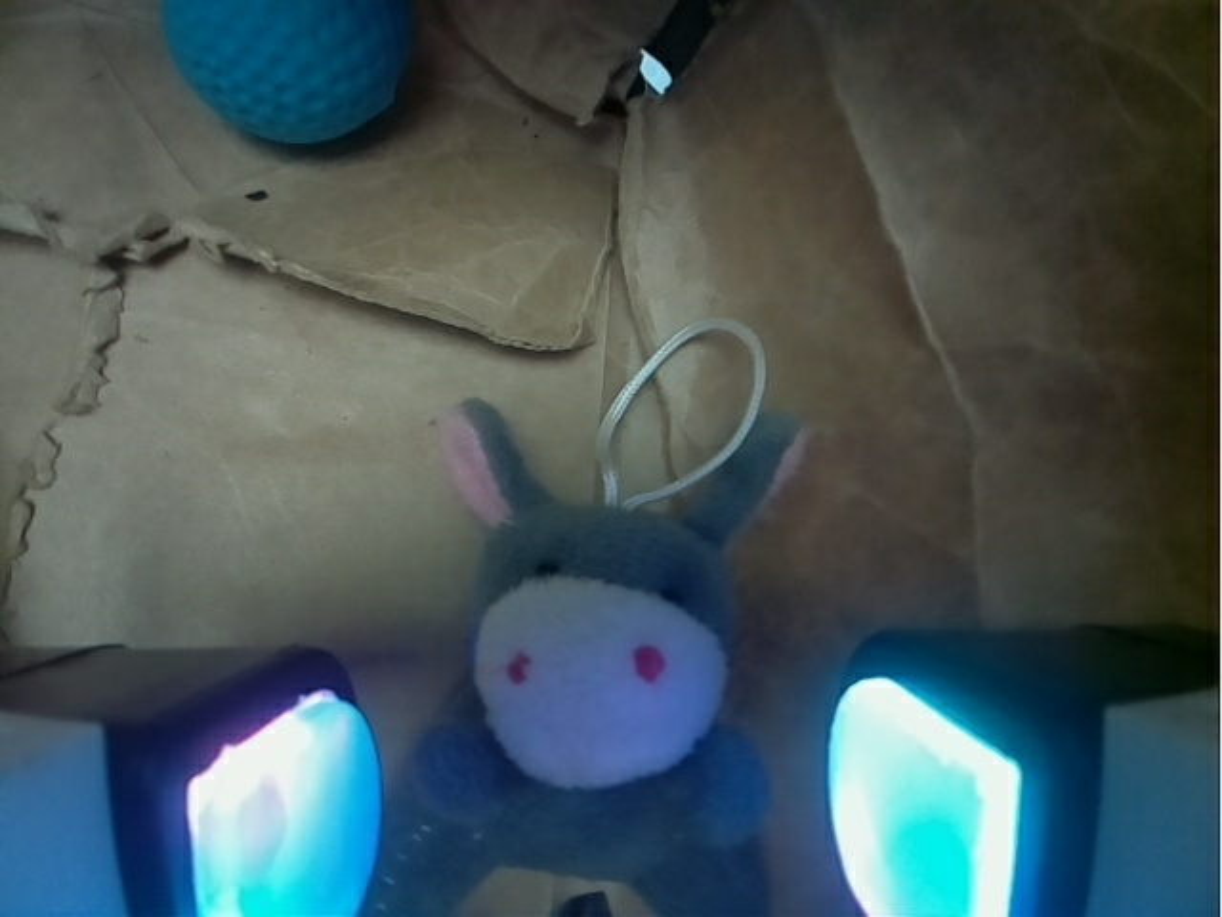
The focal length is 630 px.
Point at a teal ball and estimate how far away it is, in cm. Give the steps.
Pixel: (285, 67)
Edge pixels: (182, 72), (403, 72)
Size in the image = 403 − 182 = 221 px
Actual size ≈ 3.5 cm
Distance from the camera = focal length × actual size ÷ size in the image = 630 × 3.5 ÷ 221 = 10.0 cm
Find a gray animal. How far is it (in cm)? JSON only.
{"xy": [585, 669], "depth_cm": 7.1}
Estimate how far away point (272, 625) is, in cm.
9.8
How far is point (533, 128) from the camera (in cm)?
12.5
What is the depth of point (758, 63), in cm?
8.9
